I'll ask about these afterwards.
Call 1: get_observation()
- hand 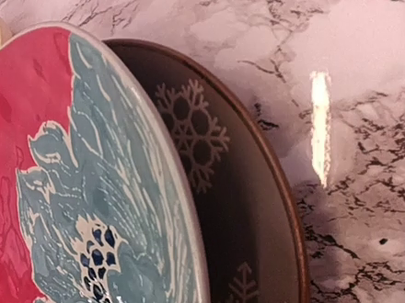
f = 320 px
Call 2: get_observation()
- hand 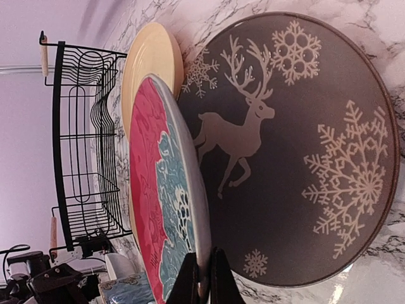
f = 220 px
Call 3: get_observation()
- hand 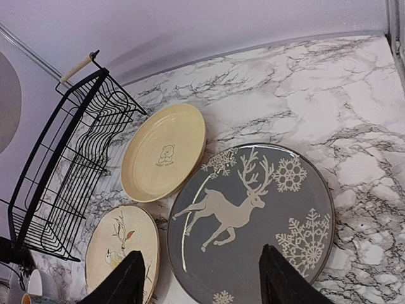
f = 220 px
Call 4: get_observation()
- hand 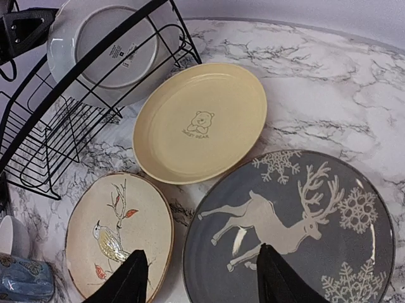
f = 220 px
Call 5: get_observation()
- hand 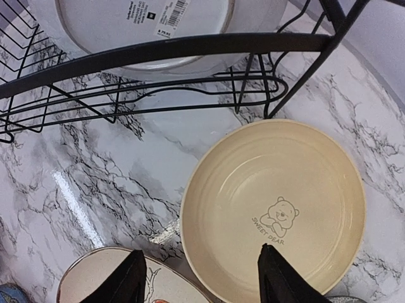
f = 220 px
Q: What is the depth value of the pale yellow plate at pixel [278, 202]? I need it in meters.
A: 0.215 m
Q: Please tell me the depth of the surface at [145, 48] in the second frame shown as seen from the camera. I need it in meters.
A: 0.327 m
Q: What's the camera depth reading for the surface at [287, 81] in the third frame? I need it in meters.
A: 0.329 m
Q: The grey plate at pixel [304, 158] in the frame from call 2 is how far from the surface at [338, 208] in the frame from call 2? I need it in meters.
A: 0.041 m
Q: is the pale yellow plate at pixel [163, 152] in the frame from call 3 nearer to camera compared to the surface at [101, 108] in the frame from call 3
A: yes
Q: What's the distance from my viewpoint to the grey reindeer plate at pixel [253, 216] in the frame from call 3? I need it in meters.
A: 0.247 m
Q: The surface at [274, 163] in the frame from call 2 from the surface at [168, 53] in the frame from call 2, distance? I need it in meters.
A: 0.205 m
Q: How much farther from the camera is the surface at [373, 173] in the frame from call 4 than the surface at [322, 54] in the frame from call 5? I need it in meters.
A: 0.085 m
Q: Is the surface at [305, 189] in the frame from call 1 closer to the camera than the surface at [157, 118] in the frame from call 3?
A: yes
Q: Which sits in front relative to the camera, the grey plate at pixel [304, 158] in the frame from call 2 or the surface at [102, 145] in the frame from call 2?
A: the grey plate at pixel [304, 158] in the frame from call 2
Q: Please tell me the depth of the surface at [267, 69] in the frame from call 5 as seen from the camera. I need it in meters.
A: 0.256 m
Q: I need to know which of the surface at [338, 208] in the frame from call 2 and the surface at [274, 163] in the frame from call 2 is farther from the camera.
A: the surface at [274, 163] in the frame from call 2
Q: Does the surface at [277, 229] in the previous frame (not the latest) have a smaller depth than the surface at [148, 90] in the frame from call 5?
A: yes
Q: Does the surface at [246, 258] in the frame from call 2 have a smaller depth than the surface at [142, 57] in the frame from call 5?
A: no
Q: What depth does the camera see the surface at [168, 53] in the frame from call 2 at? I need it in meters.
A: 0.271 m
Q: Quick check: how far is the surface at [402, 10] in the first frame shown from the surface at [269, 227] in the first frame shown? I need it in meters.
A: 0.088 m
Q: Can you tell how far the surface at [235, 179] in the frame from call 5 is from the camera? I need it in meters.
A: 0.223 m
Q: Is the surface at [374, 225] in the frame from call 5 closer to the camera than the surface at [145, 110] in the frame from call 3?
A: yes
